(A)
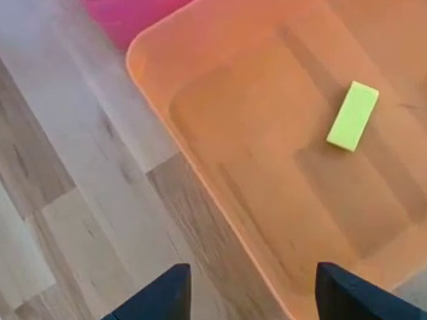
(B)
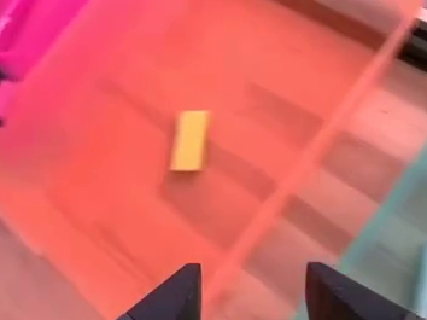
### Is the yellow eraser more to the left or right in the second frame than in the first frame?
left

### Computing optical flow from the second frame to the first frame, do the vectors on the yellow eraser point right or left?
right

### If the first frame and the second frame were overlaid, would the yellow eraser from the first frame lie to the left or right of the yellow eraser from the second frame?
right

